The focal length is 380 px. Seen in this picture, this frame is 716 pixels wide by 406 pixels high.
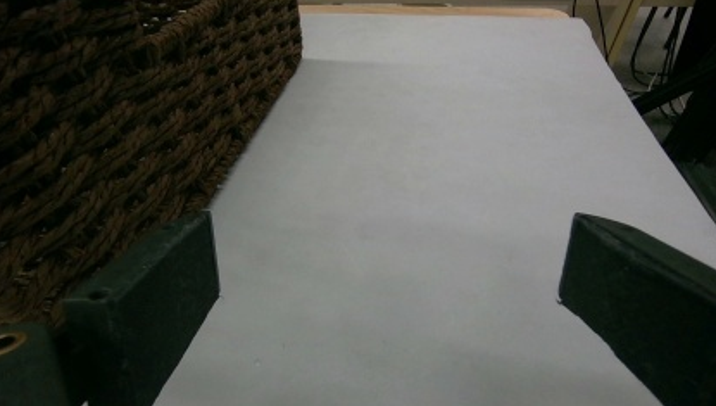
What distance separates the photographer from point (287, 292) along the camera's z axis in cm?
16.2

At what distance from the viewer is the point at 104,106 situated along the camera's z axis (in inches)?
5.34

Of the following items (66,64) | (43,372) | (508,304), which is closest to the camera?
(43,372)

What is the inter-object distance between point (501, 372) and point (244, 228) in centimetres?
13.2

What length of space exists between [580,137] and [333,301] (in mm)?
191

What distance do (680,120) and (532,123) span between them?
1.167 metres

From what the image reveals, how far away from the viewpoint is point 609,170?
0.214 m

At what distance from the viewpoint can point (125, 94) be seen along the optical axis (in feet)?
0.471

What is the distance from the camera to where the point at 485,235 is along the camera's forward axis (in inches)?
7.15

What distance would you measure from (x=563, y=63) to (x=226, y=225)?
0.978 feet

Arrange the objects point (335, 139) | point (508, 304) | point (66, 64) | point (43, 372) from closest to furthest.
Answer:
point (43, 372) < point (66, 64) < point (508, 304) < point (335, 139)

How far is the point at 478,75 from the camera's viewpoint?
0.304 metres

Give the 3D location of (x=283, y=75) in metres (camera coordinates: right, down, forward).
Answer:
(-0.058, -0.099, 0.290)

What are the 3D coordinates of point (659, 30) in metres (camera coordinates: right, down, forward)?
(1.317, -0.754, 1.636)

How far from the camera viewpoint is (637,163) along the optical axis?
0.714 ft

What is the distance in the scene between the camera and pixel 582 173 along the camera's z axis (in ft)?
0.699

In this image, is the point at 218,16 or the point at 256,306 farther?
the point at 218,16

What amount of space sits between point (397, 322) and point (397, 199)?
72 mm

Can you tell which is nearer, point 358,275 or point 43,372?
point 43,372

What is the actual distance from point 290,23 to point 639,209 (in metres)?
0.267

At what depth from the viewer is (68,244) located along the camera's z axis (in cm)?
12.9

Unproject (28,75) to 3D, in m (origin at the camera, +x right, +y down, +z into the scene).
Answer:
(-0.099, -0.038, 0.111)

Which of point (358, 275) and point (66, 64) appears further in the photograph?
point (358, 275)
